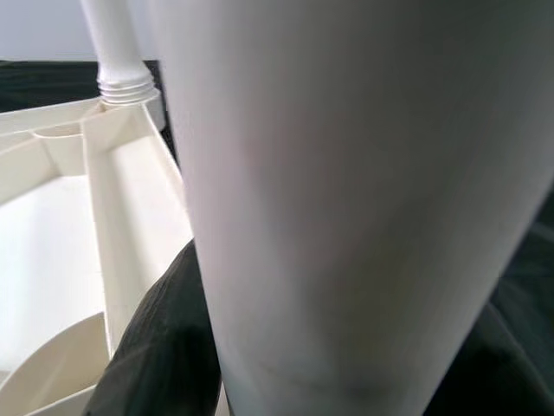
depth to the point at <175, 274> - 0.068 meters
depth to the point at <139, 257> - 0.214 meters
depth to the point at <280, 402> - 0.060 meters
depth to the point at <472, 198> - 0.047 meters
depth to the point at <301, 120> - 0.044 meters
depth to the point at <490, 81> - 0.039 meters
